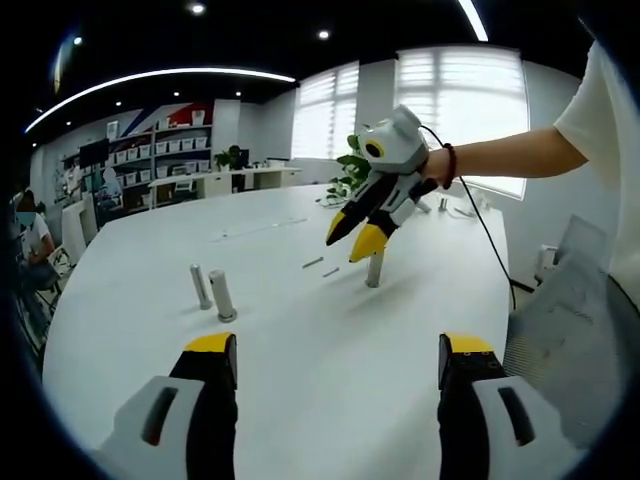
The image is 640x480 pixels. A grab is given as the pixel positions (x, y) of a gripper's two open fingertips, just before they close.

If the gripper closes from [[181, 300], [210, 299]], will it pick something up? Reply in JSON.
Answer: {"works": false, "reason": "misses"}

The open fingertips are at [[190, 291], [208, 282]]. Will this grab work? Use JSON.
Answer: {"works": true}

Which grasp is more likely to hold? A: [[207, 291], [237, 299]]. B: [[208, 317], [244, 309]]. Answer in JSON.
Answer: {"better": "A", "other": "misses"}

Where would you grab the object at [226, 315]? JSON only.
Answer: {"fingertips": [[205, 299], [237, 292]]}

